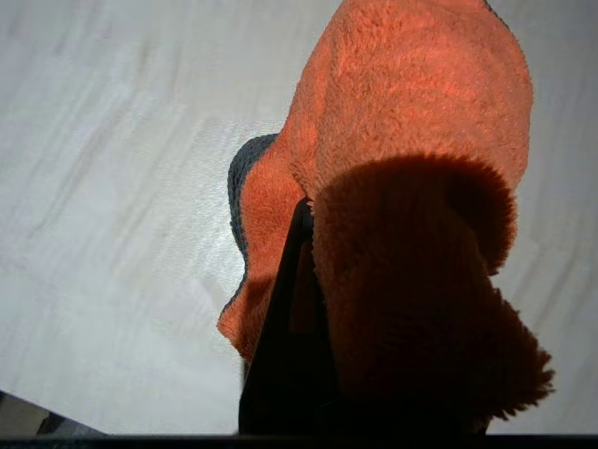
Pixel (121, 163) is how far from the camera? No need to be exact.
10 in
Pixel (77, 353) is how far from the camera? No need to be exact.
10 in
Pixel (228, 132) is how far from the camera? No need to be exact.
10 in
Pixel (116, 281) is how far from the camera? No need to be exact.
10 in
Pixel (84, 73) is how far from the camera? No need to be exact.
11 in
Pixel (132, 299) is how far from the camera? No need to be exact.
10 in
